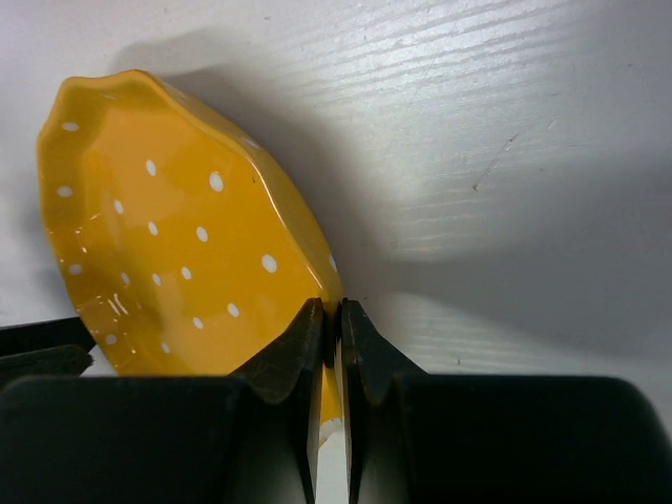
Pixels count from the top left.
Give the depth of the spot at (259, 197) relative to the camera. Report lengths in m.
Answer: ~0.156 m.
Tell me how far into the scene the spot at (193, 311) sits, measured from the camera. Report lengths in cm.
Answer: ~21.0 cm.
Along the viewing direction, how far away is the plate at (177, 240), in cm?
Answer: ~19.3 cm.
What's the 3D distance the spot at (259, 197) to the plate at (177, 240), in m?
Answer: ~0.060 m.
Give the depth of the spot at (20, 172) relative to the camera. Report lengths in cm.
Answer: ~26.1 cm.
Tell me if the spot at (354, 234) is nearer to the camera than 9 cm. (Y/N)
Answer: N.
